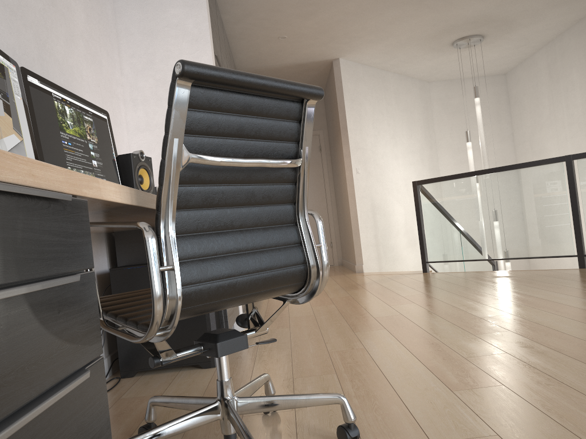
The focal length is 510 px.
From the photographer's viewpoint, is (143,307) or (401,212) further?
(401,212)

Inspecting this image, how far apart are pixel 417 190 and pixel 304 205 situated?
14.0 feet

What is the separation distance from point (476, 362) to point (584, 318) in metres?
0.93

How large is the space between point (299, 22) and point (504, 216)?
9.17 ft

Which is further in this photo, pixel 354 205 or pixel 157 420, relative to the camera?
pixel 354 205

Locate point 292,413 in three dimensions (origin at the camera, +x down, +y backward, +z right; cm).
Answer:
(65, -170, 0)

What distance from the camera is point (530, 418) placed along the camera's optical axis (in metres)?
1.45

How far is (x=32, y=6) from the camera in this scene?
2.12 metres

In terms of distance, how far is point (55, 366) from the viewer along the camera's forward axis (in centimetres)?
72

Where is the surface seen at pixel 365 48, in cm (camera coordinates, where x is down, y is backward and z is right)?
(-206, -612, 88)

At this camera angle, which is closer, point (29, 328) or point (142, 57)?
point (29, 328)

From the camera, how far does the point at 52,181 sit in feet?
2.54

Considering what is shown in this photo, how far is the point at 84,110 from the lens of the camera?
7.22ft

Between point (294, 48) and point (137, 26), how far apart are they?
2.83 metres

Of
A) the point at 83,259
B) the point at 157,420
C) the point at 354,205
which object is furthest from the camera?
the point at 354,205

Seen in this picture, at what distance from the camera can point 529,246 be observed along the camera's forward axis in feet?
15.6

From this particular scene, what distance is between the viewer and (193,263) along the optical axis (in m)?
1.18

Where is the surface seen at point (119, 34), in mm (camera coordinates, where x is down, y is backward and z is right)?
(-1207, -3310, -1133)

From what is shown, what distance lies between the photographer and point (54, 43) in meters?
2.30

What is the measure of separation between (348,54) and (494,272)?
3169 mm

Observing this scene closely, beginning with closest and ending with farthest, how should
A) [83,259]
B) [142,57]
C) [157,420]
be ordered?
[83,259] < [157,420] < [142,57]

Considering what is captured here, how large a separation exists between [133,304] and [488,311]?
2.32 meters

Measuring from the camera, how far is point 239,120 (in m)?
1.24
